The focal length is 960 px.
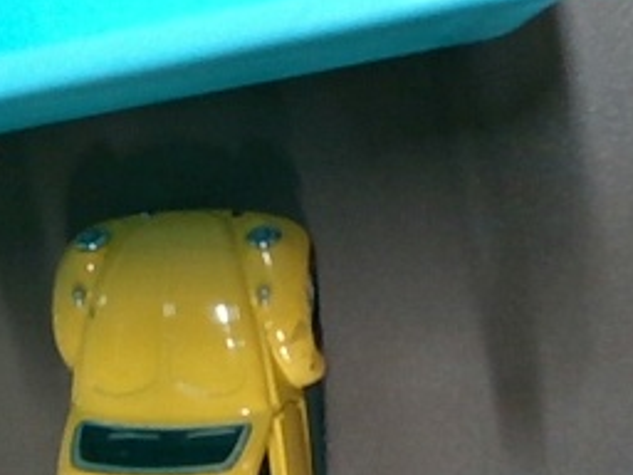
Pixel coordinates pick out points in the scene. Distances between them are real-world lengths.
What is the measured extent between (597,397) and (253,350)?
0.07 meters

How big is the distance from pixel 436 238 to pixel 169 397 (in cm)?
5.9

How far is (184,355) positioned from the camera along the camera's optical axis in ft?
0.54

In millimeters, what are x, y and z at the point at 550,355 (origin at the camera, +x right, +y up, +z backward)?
(45, -23, -183)

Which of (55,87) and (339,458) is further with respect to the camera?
(339,458)

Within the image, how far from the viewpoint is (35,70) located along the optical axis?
10.2cm

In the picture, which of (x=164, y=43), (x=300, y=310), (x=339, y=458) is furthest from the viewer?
(x=339, y=458)

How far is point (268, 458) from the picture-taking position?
0.541ft

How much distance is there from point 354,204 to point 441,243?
1.8 centimetres

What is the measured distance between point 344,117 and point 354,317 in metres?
0.04

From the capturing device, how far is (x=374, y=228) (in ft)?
0.61

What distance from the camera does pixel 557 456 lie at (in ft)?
0.60

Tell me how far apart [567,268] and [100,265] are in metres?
0.09

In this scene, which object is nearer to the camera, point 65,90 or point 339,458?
point 65,90

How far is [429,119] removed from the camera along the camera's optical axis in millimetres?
182

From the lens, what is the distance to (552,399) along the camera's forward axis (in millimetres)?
184

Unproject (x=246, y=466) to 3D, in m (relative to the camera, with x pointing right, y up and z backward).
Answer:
(-0.012, -0.038, -0.159)

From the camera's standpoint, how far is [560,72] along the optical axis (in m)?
0.18

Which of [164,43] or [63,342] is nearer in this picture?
[164,43]

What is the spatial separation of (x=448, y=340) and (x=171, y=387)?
55mm

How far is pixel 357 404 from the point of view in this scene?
190 millimetres

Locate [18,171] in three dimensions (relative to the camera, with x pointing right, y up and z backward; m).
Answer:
(-0.060, 0.013, -0.196)

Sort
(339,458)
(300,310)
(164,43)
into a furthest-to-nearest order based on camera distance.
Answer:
1. (339,458)
2. (300,310)
3. (164,43)
